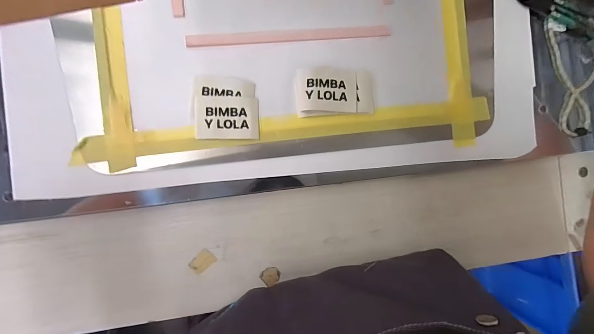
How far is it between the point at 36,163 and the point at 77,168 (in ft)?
0.127

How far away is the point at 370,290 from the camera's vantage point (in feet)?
0.706

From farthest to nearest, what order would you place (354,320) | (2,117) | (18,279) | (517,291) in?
(517,291), (18,279), (2,117), (354,320)

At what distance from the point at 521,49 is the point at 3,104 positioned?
19.75 inches

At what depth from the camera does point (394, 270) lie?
0.235 meters

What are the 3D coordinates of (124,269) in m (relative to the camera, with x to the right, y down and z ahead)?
(-0.170, 0.100, 0.284)

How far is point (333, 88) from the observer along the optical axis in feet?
0.893

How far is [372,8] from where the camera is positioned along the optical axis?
0.287 m

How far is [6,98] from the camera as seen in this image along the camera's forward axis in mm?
252

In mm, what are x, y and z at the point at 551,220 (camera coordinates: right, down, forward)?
(293, 62, 331)

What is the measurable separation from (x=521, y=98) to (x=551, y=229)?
0.156 metres

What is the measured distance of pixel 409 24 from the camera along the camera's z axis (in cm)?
29.2

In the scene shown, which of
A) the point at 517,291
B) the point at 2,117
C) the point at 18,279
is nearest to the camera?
the point at 2,117

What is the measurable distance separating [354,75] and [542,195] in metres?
0.262

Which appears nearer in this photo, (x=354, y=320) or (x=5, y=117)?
(x=354, y=320)

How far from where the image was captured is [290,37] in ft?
0.927

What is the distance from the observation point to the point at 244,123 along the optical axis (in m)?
0.270

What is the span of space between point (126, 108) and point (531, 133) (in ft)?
1.317

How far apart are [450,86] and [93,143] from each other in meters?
0.346

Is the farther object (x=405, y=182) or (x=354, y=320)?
(x=405, y=182)

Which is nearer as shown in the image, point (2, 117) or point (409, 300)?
point (409, 300)

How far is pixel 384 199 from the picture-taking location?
306 millimetres

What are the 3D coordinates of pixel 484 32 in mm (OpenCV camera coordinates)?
(198, -142, 304)
